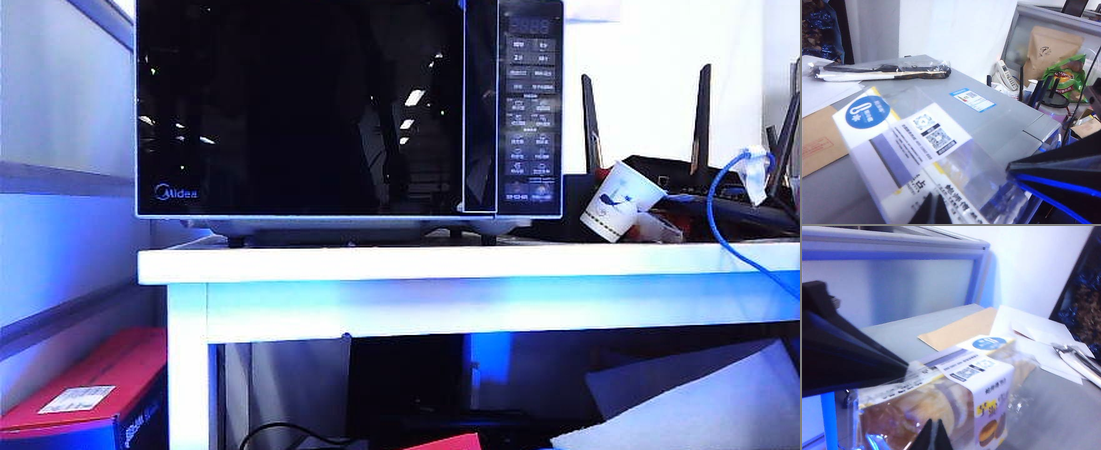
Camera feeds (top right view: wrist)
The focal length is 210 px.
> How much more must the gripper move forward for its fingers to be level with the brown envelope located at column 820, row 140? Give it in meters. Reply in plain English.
0.101 m more.
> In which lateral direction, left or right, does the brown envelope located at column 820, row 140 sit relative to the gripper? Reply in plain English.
I'd say left.
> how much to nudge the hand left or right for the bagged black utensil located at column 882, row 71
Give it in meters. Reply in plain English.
Something like 0.110 m to the left.
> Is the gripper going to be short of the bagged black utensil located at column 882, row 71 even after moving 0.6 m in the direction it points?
No
